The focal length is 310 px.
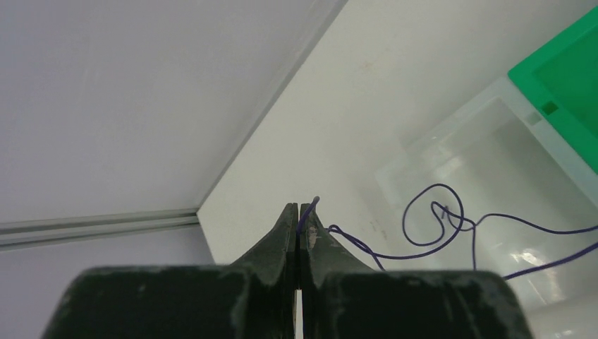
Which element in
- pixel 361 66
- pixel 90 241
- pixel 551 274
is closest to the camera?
pixel 551 274

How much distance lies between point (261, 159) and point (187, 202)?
22.0 cm

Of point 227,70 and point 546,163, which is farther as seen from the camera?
point 227,70

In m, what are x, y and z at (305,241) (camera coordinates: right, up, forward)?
(0.001, -0.022, 0.095)

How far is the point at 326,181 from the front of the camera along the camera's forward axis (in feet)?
1.316

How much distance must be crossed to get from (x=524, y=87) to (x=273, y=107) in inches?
13.50

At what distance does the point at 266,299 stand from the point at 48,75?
1.289ft

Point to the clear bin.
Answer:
(487, 141)

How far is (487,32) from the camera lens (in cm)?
27.8

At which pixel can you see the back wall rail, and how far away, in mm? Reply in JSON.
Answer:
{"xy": [98, 222], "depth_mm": 518}

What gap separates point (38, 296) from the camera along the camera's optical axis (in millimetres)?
427

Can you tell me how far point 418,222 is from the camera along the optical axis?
31.4 cm

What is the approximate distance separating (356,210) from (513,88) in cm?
21.2

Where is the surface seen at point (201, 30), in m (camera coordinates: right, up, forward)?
(-0.119, 0.162, 0.351)

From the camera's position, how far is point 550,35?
24.7 cm

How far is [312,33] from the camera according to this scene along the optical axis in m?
0.418

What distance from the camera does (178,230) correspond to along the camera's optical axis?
62.4 cm

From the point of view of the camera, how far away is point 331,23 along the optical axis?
40.2cm
